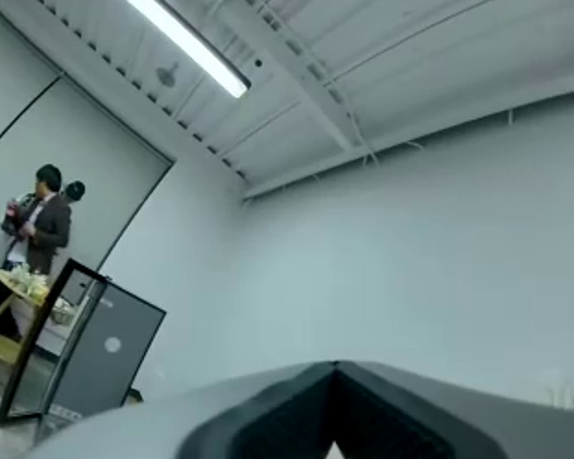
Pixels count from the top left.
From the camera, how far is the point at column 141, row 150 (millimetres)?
Somewhere near 2580 mm.
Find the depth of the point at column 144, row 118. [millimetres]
About 2479 mm from the camera.
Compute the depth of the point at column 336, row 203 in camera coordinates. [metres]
The camera is 1.902 m from the point at column 336, row 203.
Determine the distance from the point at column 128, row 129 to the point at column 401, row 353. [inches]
Just about 114.7 in.
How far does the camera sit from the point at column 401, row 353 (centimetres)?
It's roughly 100.5 cm from the lens.
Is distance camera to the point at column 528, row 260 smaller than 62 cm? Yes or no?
no
